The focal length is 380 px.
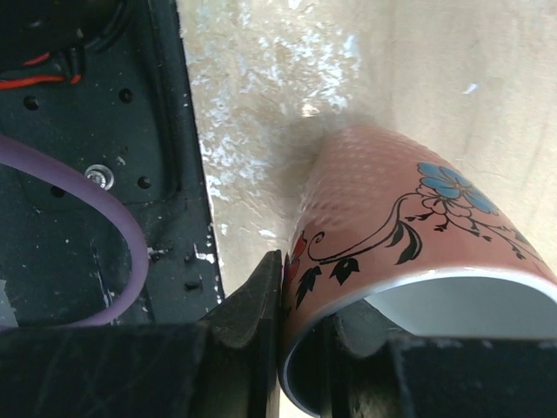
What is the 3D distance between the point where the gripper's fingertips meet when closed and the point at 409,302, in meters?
0.044

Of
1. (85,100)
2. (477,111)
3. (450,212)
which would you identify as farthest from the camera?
(477,111)

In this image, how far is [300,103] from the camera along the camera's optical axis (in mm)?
189

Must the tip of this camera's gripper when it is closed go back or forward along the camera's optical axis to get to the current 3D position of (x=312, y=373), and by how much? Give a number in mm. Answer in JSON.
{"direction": "back", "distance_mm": 40}

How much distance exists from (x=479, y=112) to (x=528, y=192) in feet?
0.199

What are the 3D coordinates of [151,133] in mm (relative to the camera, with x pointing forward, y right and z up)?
(181, -59, 35)

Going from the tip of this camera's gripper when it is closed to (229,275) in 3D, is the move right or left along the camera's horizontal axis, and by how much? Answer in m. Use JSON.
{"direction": "left", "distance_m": 0.036}

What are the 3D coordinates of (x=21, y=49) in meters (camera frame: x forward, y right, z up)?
(0.098, -0.064, 0.040)

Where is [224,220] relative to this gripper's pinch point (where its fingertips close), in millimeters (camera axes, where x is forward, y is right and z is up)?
(59, -37, 22)

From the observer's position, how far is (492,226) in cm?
9.4

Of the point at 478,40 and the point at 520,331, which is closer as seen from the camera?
the point at 520,331

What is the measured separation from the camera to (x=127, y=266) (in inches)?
8.18

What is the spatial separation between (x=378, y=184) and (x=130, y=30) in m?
0.128

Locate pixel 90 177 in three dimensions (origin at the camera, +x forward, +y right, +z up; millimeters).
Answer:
(185, -89, 15)

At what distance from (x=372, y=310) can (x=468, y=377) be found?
0.059 m

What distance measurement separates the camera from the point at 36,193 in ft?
0.610

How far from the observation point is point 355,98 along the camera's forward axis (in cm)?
19.0

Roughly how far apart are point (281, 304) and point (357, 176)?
0.162 feet

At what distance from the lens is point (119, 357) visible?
0.108 ft

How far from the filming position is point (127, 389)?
0.031 m

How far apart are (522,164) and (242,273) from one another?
17.2 cm

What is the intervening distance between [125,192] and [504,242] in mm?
165

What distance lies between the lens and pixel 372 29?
0.180 metres

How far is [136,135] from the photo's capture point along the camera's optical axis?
0.593 feet

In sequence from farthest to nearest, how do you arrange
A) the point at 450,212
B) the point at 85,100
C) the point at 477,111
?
the point at 477,111
the point at 85,100
the point at 450,212

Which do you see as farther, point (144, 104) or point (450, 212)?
point (144, 104)
